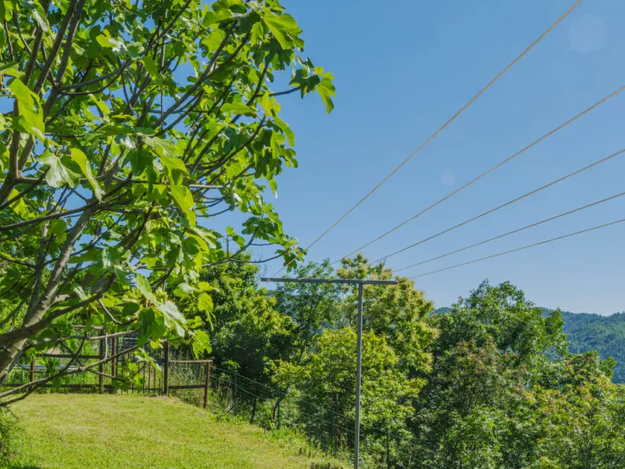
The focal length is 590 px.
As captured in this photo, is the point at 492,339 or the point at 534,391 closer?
the point at 534,391

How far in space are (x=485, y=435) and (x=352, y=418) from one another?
509 centimetres

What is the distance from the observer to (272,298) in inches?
1165

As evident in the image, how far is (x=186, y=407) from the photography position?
734 inches

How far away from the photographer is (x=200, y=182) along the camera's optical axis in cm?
475

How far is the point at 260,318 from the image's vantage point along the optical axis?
27.4m

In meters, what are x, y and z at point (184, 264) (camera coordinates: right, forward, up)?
(-0.86, 3.90, -0.18)

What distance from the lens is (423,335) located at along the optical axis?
29602mm

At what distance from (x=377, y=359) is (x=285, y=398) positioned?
539cm

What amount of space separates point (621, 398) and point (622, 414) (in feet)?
1.09

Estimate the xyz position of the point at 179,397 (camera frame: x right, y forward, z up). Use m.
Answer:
(-4.61, 20.72, -5.48)

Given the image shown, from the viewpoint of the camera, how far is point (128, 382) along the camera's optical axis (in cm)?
707

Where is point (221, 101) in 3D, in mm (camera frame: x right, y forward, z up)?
(-799, 4966, 1165)

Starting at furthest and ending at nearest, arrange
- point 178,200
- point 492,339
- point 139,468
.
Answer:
1. point 492,339
2. point 139,468
3. point 178,200

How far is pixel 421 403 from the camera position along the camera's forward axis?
1193 inches

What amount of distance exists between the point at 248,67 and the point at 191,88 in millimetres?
512

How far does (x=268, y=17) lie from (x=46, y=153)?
147cm

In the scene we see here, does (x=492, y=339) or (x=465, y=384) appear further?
(x=492, y=339)

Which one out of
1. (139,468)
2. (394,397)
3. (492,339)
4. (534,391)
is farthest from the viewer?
(492,339)

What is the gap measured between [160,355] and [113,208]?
722 inches

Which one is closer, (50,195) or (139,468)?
(50,195)

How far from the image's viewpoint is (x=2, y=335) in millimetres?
4994

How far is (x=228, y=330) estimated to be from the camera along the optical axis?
31534 millimetres
